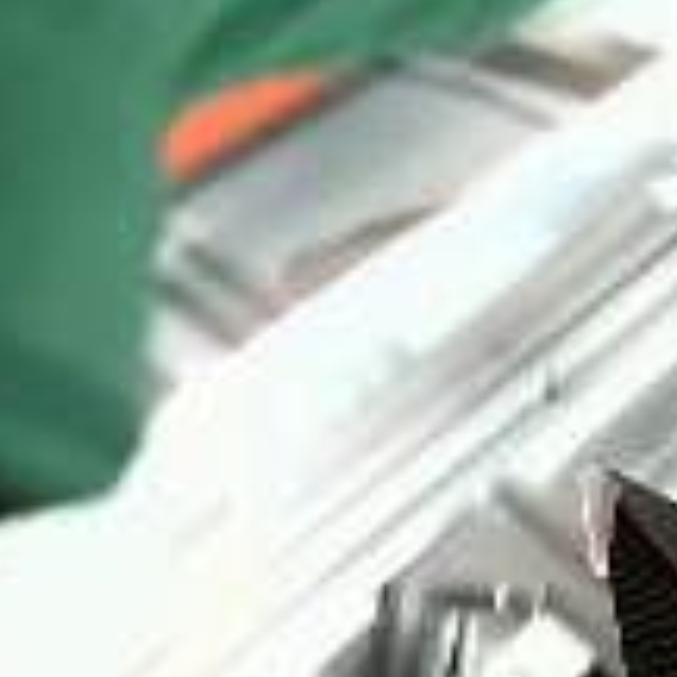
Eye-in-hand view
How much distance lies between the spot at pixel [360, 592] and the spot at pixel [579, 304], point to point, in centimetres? I'd say 11 centimetres.
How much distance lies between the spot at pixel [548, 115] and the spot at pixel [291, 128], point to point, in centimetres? I'd say 7 centimetres.
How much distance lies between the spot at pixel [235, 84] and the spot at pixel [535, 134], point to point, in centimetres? I'd say 9 centimetres.
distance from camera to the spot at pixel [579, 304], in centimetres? I'd say 45 centimetres.
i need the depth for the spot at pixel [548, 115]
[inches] Roughly 14 inches.
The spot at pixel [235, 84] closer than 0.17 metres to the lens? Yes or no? No.
